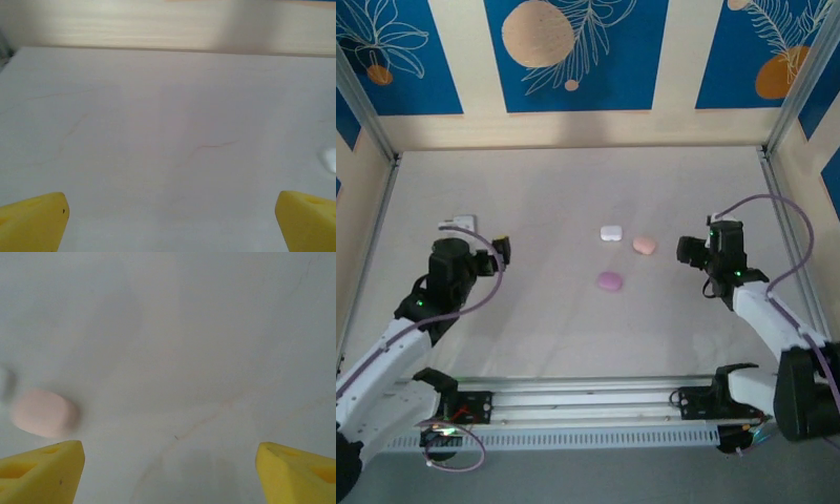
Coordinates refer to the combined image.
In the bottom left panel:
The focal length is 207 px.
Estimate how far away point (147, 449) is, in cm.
19.1
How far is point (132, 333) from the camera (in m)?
0.243
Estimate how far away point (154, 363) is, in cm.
22.5
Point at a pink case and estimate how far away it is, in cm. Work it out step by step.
Position in the image: (44, 413)
Endpoints: (37, 435), (52, 392)
Size in the image = sqrt((52 - 37)^2 + (435 - 392)^2) = 46 px
Real size ≈ 4.1 cm
Distance from the camera = focal length * real size / size in the image = 207 * 4.1 / 46 = 18.4 cm
